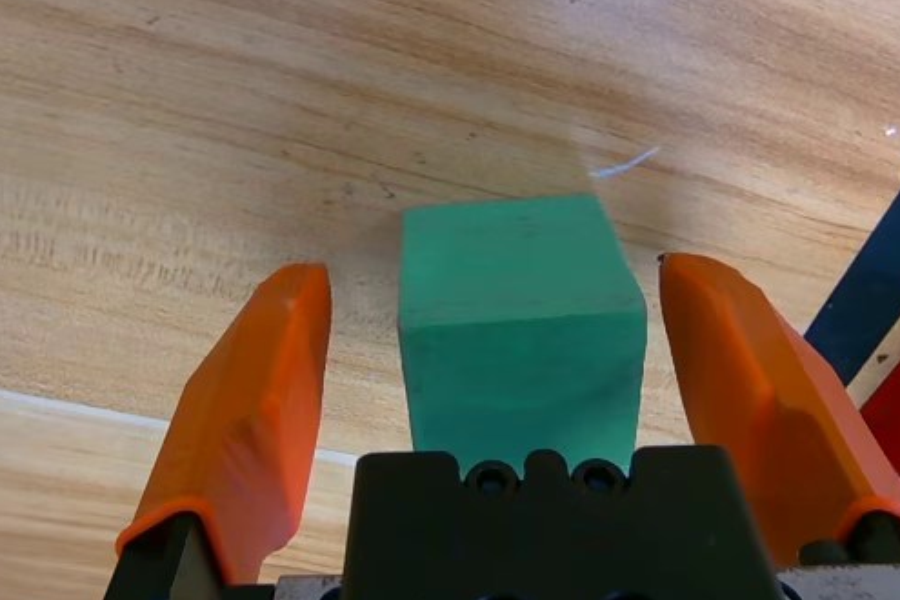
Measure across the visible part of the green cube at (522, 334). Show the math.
True size ≈ 3.9 cm
Opposite edges: (401, 341), (646, 328)
Size in pixels = √((646 − 401)² + (341 − 328)²) = 245 px
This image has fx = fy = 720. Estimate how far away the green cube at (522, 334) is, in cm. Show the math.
Distance from the camera = focal length × true size / size in pixels = 720 × 3.9 / 245 = 11.5 cm
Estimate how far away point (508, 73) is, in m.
0.134
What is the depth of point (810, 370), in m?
0.101
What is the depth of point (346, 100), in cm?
13.6
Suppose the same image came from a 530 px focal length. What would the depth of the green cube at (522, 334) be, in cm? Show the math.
Distance from the camera = focal length × true size / size in pixels = 530 × 3.9 / 245 = 8.4 cm
